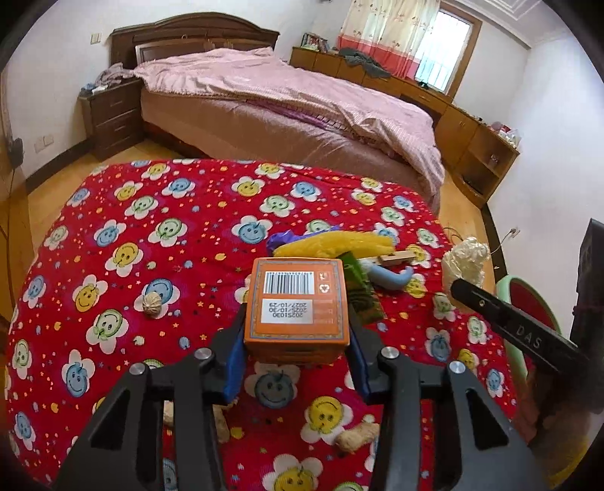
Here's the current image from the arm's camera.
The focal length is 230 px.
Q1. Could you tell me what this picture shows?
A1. A black gripper holds a small orange box with a barcode over a red cloth patterned with smiling flowers, with a bed and wooden cabinets in the room behind.

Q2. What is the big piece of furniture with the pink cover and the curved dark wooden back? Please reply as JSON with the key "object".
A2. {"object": "bed"}

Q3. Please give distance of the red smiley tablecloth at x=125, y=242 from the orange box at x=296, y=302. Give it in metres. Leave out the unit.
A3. 0.20

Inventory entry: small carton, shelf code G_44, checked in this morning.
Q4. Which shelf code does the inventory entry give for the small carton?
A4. The shelf code given is G_44.

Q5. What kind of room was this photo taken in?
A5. A bedroom

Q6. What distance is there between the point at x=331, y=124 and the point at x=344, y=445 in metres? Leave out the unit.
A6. 0.92

